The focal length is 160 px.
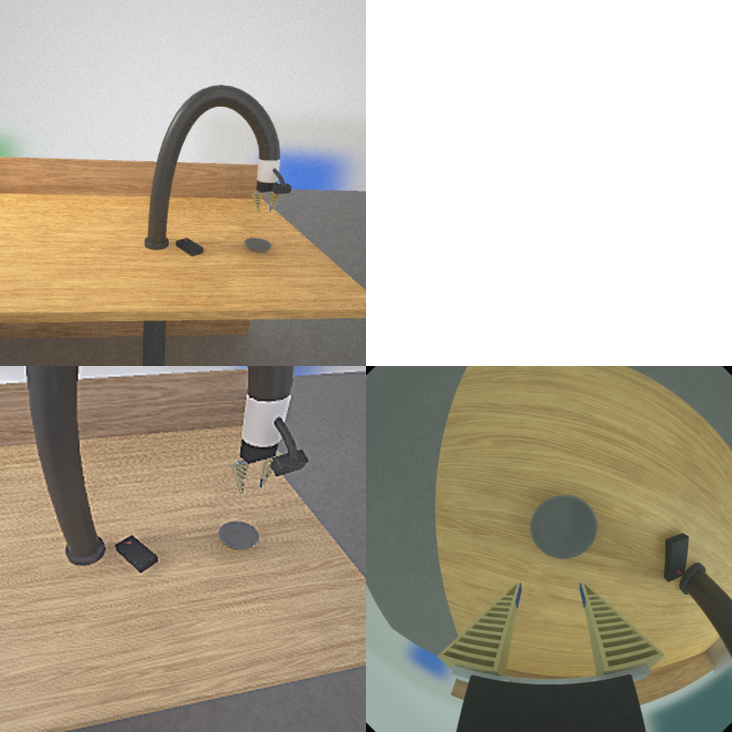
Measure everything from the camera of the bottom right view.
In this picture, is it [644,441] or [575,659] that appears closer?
[644,441]

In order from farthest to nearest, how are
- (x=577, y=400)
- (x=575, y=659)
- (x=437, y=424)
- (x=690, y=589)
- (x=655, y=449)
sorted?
(x=437, y=424)
(x=575, y=659)
(x=690, y=589)
(x=655, y=449)
(x=577, y=400)

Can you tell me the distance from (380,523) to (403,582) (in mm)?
978

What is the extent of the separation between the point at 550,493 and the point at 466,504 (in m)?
0.143

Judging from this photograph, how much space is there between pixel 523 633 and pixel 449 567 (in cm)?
25.4

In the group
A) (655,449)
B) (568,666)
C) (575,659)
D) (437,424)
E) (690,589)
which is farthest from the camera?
(437,424)

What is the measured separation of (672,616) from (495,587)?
518mm

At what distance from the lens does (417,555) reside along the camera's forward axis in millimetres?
1416

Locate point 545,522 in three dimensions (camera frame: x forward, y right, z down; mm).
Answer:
(240, -6, -41)

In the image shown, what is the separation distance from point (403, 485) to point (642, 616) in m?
2.110

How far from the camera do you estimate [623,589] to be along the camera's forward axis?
0.301 m

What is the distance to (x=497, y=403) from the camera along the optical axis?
0.160m

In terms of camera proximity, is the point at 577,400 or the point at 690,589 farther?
the point at 690,589

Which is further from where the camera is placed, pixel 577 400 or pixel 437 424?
pixel 437 424

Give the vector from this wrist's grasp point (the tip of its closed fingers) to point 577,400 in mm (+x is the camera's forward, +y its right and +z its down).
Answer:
(39, 41, -252)

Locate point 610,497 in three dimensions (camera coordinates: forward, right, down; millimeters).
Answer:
(224, 97, -80)

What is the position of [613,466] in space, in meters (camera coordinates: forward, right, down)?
(0.202, 0.098, -0.126)

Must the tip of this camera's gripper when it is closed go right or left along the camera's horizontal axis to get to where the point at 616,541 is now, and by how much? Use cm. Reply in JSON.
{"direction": "right", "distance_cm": 11.6}

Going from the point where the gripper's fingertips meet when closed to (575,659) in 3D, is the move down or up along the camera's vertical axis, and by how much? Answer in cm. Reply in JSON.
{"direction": "down", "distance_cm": 35.2}

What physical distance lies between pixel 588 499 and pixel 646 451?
13.3 cm

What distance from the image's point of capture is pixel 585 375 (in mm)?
132

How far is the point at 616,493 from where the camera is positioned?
0.220 meters

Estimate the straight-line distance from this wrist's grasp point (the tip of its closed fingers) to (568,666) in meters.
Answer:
0.552

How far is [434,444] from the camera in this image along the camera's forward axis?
2.991ft

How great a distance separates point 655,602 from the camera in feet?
1.050

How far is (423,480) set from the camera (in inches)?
41.40

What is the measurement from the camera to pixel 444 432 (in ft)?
0.579
